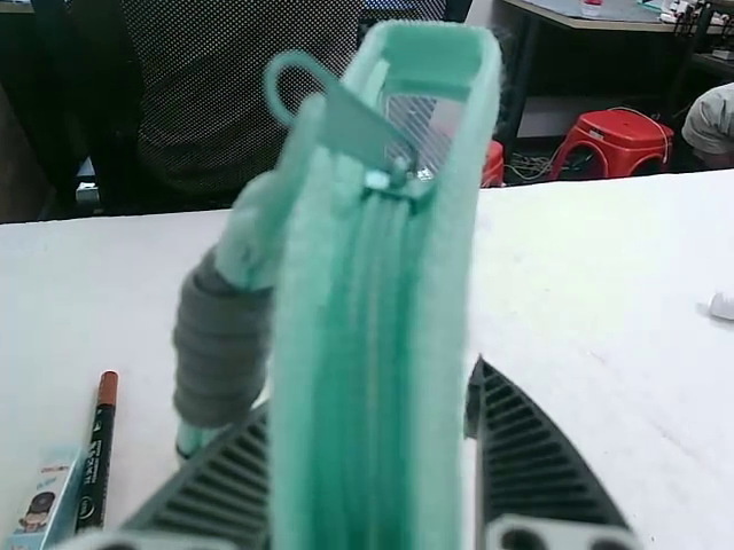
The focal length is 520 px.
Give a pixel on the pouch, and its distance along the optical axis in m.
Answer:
[379, 287], 0.125 m

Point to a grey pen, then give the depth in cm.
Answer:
(219, 343), 17.0 cm

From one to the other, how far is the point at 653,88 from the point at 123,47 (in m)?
2.046

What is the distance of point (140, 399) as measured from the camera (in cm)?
29.9

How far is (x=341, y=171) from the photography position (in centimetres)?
13.2

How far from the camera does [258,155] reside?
660mm

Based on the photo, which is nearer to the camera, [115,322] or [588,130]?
[115,322]

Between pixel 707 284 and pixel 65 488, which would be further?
pixel 707 284

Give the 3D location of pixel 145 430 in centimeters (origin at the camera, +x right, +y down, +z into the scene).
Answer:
(-12.1, 8.3, 28.2)

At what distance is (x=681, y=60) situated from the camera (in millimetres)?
1794

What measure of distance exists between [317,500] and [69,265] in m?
0.358

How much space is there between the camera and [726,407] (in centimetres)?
32.5

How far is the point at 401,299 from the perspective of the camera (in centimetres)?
12.5

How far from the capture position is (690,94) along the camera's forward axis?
5.858ft

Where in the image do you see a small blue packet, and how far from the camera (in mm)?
(46, 504), 231 mm

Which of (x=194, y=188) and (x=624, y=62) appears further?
(x=624, y=62)

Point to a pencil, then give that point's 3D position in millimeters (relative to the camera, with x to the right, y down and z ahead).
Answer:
(96, 448), at (-136, 86, 261)

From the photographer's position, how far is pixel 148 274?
394 mm

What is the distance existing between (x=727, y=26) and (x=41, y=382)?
2.204 meters

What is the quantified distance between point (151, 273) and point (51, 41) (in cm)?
31.1

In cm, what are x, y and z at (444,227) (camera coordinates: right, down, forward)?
(1.9, -1.2, 12.6)
